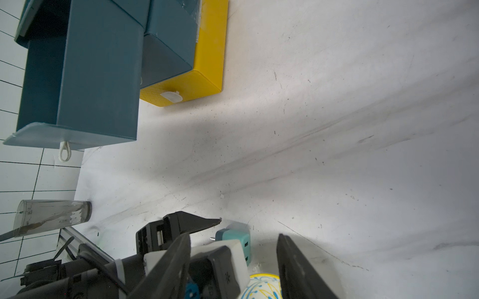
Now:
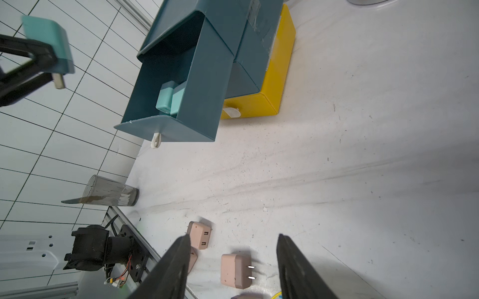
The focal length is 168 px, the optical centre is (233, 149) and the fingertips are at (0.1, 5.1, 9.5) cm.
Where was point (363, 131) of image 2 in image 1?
[303, 97]
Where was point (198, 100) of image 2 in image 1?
[96, 91]
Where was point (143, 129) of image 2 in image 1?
[43, 139]
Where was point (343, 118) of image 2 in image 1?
[284, 86]
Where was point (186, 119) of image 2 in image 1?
[77, 123]
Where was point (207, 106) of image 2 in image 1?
[112, 98]
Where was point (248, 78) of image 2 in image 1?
[173, 54]
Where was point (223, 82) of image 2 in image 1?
[132, 63]
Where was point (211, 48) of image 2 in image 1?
[100, 16]
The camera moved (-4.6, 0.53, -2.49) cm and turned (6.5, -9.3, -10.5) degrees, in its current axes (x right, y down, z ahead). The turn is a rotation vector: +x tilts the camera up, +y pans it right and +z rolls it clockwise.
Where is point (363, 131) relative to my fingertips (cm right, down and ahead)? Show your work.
In image 1: (303, 97)
Lens distortion: small
Corrected for the turn = (303, 97) rotated by (-6.5, 9.3, 10.5) degrees = (343, 130)
Parallax in x = 343 - 363 = -20 px
Pixels from centre = 343 - 233 = 110 px
Depth = (focal length * move right - pixels from centre * move ahead) / parallax = (168 * (-4.6) - 110 * (-2.49)) / (-20) = (-772.8 - (-273.9)) / (-20) = -498.9 / (-20) = 24.9 cm
Right of the camera ~ 19.3 cm
Down from the camera ~ -2.5 cm
From the fingertips = (right, down, depth) - fingertips = (19.3, -2.5, 24.9) - (0.1, 5.1, 9.5) = (19.2, -7.6, 15.4) cm
If I closed now, would that point be between the fingertips? no
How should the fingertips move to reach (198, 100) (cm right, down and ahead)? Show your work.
In image 1: (96, 91)
Lens distortion: small
Corrected for the turn = (96, 91) rotated by (-6.5, 9.3, 10.5) degrees = (149, 98)
Parallax in x = 149 - 198 = -49 px
Pixels from centre = 149 - 233 = -84 px
Depth = (focal length * move right - pixels from centre * move ahead) / parallax = (168 * (-4.6) - (-84) * (-2.49)) / (-49) = (-772.8 - 209.16) / (-49) = -981.96 / (-49) = 20.0 cm
Right of the camera ~ -4.1 cm
Down from the camera ~ -5.5 cm
From the fingertips = (right, down, depth) - fingertips = (-4.1, -5.5, 20.0) - (0.1, 5.1, 9.5) = (-4.2, -10.6, 10.5) cm
If I closed now, would that point be between the fingertips? no
